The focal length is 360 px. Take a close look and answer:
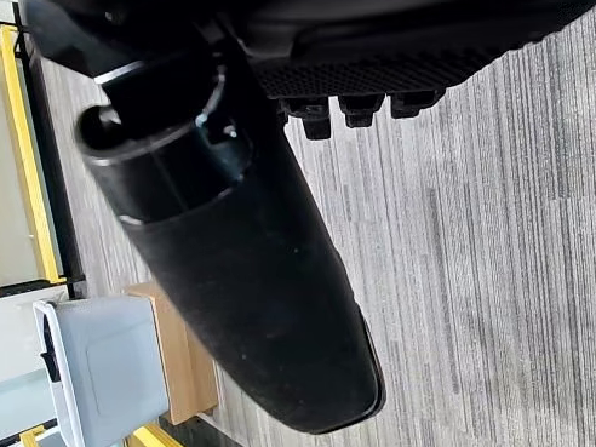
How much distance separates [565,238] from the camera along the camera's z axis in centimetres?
53.3

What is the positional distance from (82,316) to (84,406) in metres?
0.283

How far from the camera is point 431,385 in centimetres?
74.4

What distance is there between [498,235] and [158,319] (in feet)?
3.998

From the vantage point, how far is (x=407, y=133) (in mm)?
720

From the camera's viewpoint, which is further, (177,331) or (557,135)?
(177,331)

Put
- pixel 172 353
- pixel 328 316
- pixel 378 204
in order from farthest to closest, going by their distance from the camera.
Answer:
pixel 172 353 → pixel 378 204 → pixel 328 316

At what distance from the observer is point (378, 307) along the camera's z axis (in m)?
0.829

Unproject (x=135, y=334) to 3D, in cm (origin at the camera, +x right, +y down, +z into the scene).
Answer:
(-58.2, 39.8, 135.9)

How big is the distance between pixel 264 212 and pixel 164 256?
0.84 inches

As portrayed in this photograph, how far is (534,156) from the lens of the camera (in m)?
0.551

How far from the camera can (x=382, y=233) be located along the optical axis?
0.797 meters

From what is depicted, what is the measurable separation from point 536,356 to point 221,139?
70.5cm

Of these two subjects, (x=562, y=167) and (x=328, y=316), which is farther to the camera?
(x=562, y=167)

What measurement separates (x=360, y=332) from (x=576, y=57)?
61.6cm

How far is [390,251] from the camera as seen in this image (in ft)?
2.574

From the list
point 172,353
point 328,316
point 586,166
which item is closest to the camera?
point 328,316

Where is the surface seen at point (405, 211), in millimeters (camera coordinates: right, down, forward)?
(223, -27, 745)

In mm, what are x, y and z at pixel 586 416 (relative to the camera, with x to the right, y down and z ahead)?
(449, 300, 537)

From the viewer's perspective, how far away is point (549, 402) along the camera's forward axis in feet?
1.892

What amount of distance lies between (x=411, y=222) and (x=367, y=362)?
0.671 meters

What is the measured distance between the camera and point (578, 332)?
53.5 centimetres

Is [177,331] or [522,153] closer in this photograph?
[522,153]
